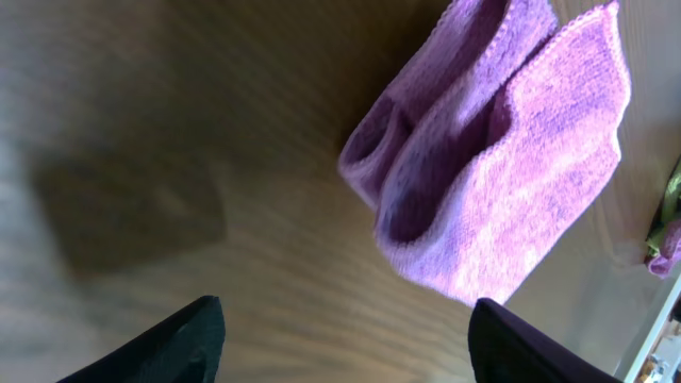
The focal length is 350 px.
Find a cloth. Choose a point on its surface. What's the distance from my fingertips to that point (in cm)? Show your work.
Where the fingertips would meet: at (339, 314), depth ≈ 9.5 cm
Cloth: at (507, 161), depth ≈ 12.0 cm
Forward = object depth - fingertip depth = 12.0 - 9.5 = 2.5 cm
Right of the fingertips ≈ 5.8 cm
Down from the fingertips ≈ -4.5 cm
Total distance = √(forward² + right² + down²) = √(2.5² + 5.8² + (-4.5)²) = 7.8 cm
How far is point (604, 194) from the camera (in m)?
0.341
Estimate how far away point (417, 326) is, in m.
0.210
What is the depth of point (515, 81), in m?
0.118
